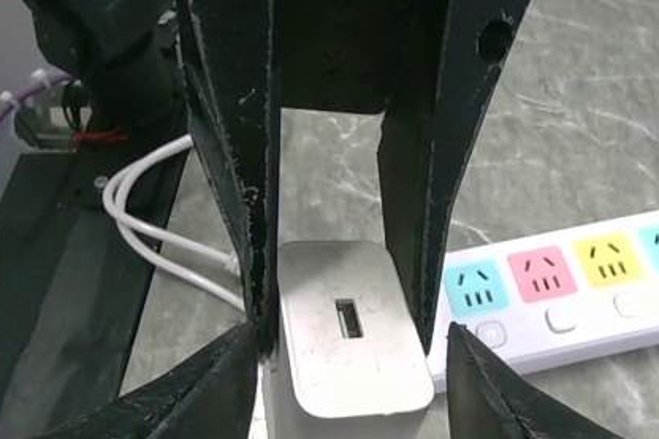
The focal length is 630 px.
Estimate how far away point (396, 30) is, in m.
0.16
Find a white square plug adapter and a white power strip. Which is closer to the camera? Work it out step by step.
White square plug adapter: pixel (347, 385), depth: about 13.5 cm
White power strip: pixel (642, 281), depth: about 36.9 cm
Compare the depths: 13.5 < 36.9
Closer: white square plug adapter
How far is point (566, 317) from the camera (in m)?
0.36
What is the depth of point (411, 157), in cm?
15.5
